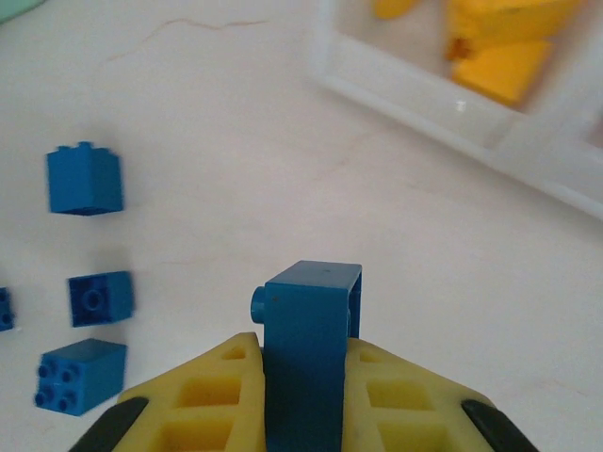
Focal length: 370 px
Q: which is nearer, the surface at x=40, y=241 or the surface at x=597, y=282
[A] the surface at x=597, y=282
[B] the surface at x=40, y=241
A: A
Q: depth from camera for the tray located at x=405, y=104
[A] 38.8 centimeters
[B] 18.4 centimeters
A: B
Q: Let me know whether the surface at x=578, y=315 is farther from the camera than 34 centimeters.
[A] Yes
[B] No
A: B
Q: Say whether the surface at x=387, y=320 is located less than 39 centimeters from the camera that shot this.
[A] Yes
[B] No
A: A
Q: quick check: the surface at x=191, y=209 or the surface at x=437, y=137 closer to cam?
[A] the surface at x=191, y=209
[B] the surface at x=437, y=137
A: B
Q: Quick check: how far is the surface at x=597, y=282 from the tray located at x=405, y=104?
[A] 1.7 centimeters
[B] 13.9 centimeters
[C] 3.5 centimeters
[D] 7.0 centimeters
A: B
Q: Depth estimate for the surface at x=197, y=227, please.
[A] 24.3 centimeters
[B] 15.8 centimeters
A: A
